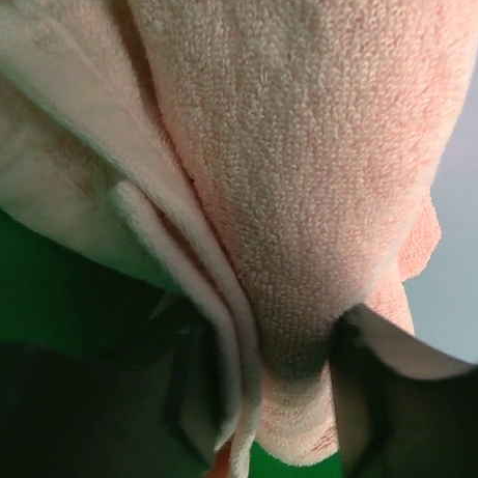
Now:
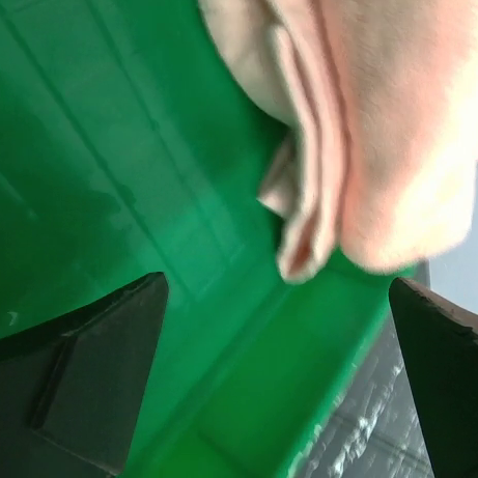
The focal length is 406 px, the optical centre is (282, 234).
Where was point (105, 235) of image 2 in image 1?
out of view
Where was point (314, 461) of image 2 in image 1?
out of view
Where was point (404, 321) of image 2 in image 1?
on the gripper
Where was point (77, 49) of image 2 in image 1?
out of view
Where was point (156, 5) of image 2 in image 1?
out of view
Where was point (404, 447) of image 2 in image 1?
out of view
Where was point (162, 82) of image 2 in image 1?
out of view
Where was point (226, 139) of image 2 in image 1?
hidden
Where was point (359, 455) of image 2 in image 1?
out of view
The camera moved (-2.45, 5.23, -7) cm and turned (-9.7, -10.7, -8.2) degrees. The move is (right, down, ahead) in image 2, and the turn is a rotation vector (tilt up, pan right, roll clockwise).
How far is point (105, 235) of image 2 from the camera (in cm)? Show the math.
Same point in image 1: out of view, so can't triangulate
Depth by eye ≈ 15.2 cm
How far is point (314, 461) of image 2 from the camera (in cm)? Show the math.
Same point in image 1: out of view, so can't triangulate
Depth by eye ≈ 35.7 cm
